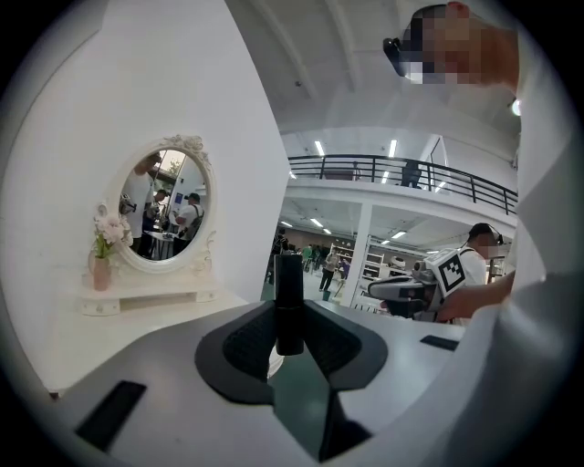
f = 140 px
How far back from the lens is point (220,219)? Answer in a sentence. Along the camera's viewing axis, point (220,219) is 31.9 in out.
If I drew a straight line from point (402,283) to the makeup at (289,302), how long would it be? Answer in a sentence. A straight line from point (402,283) to the makeup at (289,302) would be 10.5 in long.
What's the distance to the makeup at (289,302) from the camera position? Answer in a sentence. Measured from the camera, the makeup at (289,302) is 4.0 in away.
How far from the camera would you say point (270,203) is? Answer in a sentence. The depth at point (270,203) is 50.4 in.
